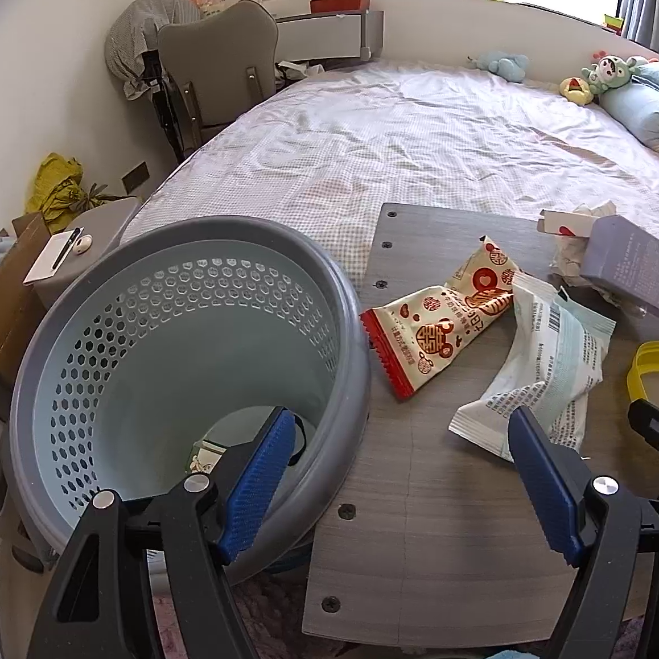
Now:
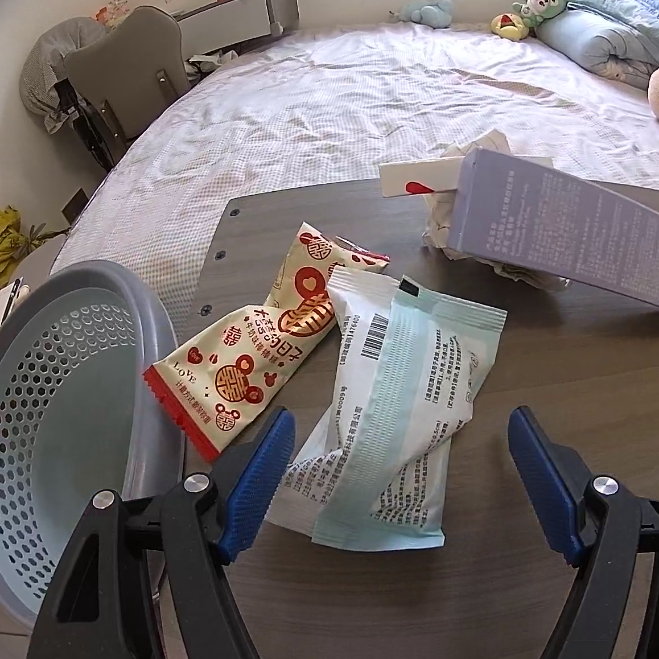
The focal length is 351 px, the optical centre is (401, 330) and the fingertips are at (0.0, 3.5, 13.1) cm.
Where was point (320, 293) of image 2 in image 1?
[492, 289]
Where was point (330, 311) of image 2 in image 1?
[507, 301]
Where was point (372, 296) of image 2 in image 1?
[541, 296]
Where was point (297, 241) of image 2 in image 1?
[482, 248]
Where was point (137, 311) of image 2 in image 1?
[328, 268]
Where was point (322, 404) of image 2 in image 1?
[489, 366]
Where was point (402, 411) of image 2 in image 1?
[572, 365]
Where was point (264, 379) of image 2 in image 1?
[456, 340]
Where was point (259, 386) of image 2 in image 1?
[452, 345]
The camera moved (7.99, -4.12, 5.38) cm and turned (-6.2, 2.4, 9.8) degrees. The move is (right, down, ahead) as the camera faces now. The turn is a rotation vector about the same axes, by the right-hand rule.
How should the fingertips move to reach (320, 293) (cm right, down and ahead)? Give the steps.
Same point in image 1: (492, 289)
Lens distortion: small
With the camera's turn undone = (492, 289) rotated by (6.2, -2.4, -9.8) degrees = (467, 237)
Shift in x = 467 - 320 = 147 px
Pixels from centre = 467 - 401 = 66 px
Depth = (focal length * move right - pixels from centre * move ahead) / shift = (351 * 7.99 - 66 * 5.38) / 147 = (2804.49 - 355.08) / 147 = 2449.41 / 147 = 16.7 cm
Right of the camera = (x - centre x) * depth / focal length = (320 - 401) * 16.7 / 351 = -3.9 cm
Down from the camera = (y - centre y) * depth / focal length = (293 - 330) * 16.7 / 351 = -1.8 cm
Offset = (right, down, depth) - fingertips = (-3.9, -1.8, 16.7) - (0.0, 3.5, 13.1) = (-3.9, -5.3, 3.6) cm
Is that point where the fingertips would close? no
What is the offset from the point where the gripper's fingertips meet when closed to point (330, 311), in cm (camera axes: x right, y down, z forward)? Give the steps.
Same point in image 1: (507, 301)
Lens distortion: small
With the camera's turn undone = (507, 301) rotated by (6.2, -2.4, -9.8) degrees = (483, 246)
Shift in x = 483 - 330 = 153 px
Pixels from centre = 483 - 401 = 82 px
Depth = (focal length * move right - pixels from centre * move ahead) / shift = (351 * 7.99 - 82 * 5.38) / 153 = (2804.49 - 441.16) / 153 = 2363.33 / 153 = 15.4 cm
Right of the camera = (x - centre x) * depth / focal length = (330 - 401) * 15.4 / 351 = -3.1 cm
Down from the camera = (y - centre y) * depth / focal length = (311 - 330) * 15.4 / 351 = -0.8 cm
Offset = (right, down, depth) - fingertips = (-3.1, -0.8, 15.4) - (0.0, 3.5, 13.1) = (-3.1, -4.3, 2.3) cm
Is that point where the fingertips would close? no
